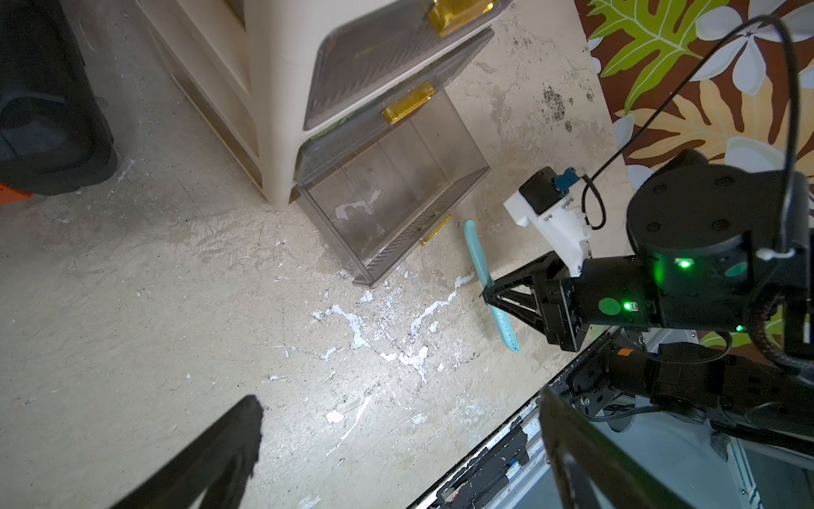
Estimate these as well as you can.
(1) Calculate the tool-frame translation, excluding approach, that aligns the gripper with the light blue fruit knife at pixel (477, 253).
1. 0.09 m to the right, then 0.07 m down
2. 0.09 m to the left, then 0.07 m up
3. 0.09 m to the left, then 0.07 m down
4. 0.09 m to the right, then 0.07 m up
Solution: 1.
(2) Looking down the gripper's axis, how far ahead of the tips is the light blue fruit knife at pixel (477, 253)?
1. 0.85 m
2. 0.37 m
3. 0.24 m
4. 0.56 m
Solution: 3.
